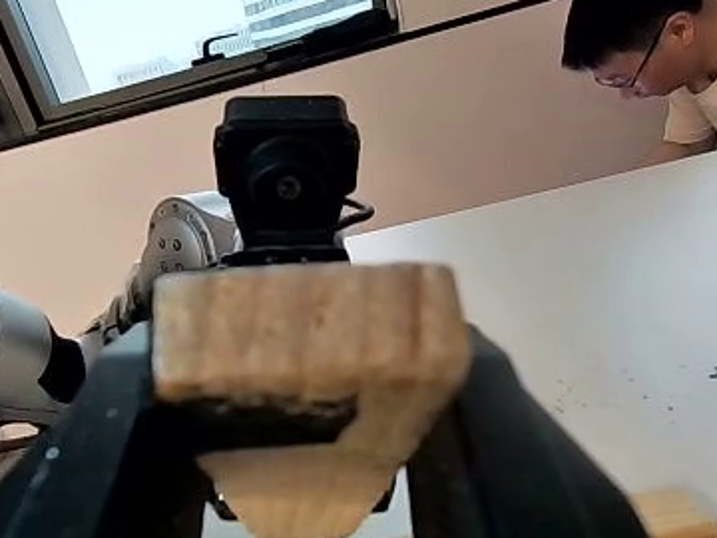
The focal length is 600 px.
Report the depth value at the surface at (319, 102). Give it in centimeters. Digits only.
19.2

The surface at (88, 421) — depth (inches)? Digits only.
2.5

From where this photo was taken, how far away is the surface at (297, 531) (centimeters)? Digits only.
11.7

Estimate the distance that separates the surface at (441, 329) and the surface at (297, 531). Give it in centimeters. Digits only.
7.2

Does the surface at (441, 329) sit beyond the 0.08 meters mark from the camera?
No.

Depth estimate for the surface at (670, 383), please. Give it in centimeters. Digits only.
45.7

